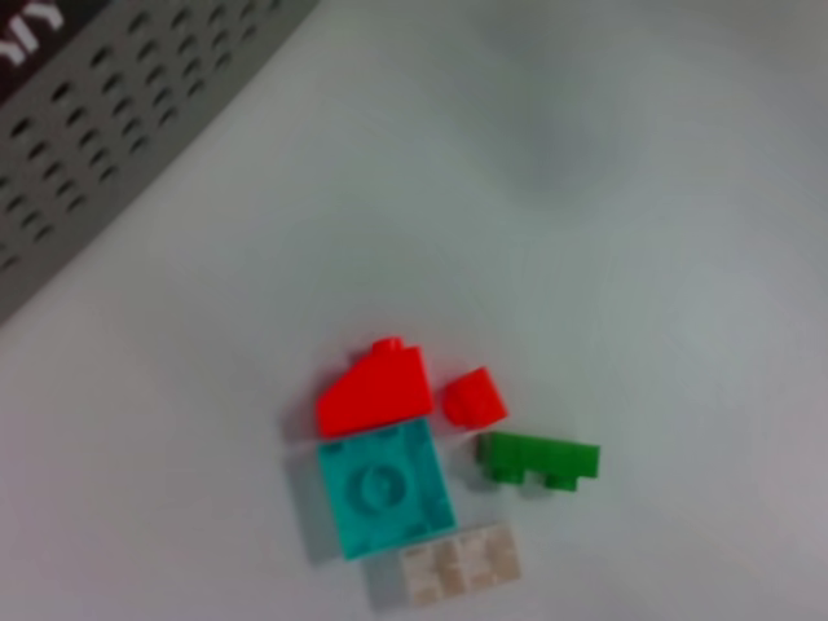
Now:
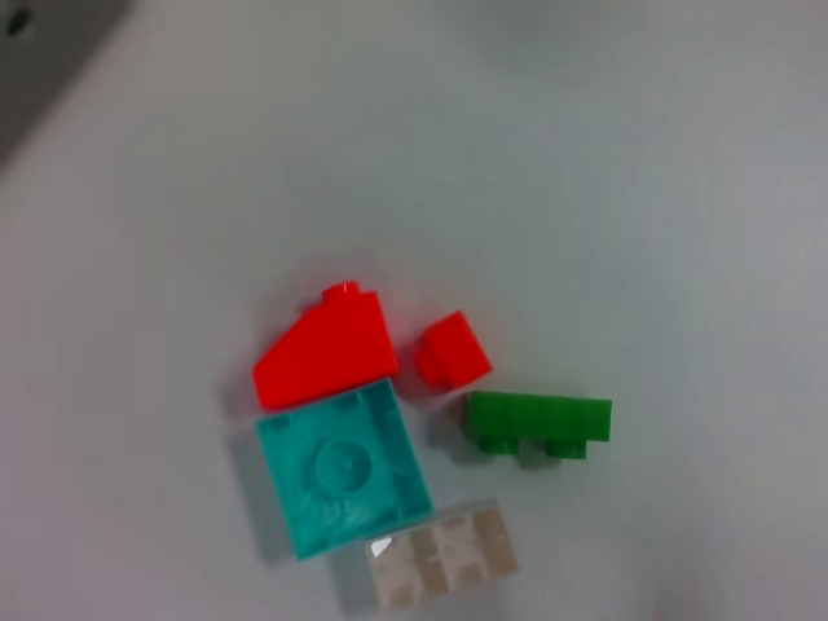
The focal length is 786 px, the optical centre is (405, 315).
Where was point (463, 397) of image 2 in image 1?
[479, 437]
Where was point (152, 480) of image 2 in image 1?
[223, 491]
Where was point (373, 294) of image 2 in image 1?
[415, 348]
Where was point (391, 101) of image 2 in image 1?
[432, 194]
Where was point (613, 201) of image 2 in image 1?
[605, 285]
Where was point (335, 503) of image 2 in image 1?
[375, 516]
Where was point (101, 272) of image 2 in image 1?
[192, 316]
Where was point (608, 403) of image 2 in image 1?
[598, 448]
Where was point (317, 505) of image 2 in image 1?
[361, 517]
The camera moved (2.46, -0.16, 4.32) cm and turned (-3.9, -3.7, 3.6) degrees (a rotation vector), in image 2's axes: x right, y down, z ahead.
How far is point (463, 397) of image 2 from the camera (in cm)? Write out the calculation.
In image 1: (479, 437)
Lens distortion: small
Corrected for the turn = (479, 437) rotated by (3.9, 3.7, -3.6) degrees = (536, 377)
Parallax in x = 536 − 463 = 73 px
Pixels from centre = 536 − 405 = 131 px
Depth = (focal length × move right − pixels from centre × move ahead) / parallax = (786 × 2.46 − 131 × 4.32) / 73 = (1933.56 − 565.92) / 73 = 1367.64 / 73 = 18.7 cm
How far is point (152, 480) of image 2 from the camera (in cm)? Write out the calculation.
In image 1: (223, 491)
Lens distortion: small
Corrected for the turn = (223, 491) rotated by (3.9, 3.7, -3.6) degrees = (287, 443)
Parallax in x = 287 − 152 = 135 px
Pixels from centre = 287 − 405 = -118 px
Depth = (focal length × move right − pixels from centre × move ahead) / parallax = (786 × 2.46 − (-118) × 4.32) / 135 = (1933.56 − (-509.76)) / 135 = 2443.32 / 135 = 18.1 cm
